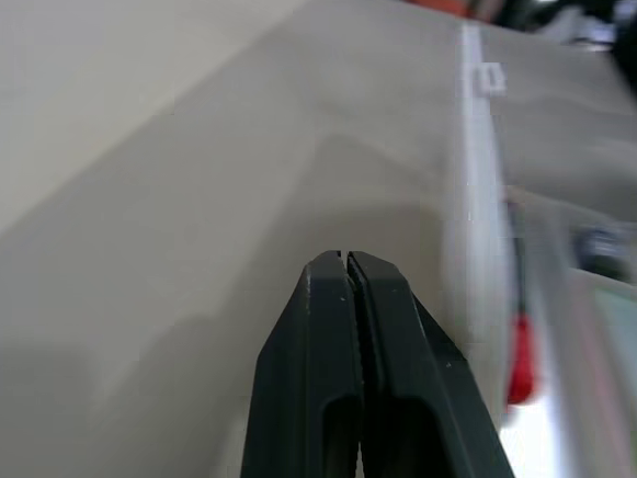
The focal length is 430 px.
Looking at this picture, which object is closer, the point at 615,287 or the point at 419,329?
the point at 419,329

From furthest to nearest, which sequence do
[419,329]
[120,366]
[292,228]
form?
[292,228]
[120,366]
[419,329]

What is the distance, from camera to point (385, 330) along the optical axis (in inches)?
2.62

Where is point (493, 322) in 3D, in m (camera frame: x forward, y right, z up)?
(0.072, 0.029, -0.014)

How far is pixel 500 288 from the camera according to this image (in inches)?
2.95

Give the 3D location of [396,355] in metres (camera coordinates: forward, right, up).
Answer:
(0.063, 0.011, -0.017)

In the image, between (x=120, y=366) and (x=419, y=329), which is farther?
(x=120, y=366)

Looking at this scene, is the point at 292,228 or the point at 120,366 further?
the point at 292,228

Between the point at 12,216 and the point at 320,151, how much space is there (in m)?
0.138

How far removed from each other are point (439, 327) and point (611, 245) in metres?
0.175

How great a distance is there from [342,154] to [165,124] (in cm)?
9.2

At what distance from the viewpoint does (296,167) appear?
8.31 inches

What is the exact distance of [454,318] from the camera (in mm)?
75

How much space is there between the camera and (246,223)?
0.572ft

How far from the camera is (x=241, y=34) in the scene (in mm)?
324

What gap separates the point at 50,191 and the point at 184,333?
0.288 ft

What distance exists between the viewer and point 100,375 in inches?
4.59

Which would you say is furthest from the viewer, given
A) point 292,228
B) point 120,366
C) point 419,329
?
point 292,228

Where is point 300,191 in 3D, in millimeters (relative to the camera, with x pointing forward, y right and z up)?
(197, -8, 22)

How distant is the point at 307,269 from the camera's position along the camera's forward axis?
79mm

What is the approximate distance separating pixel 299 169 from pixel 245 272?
7.4cm

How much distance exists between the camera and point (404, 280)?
78mm
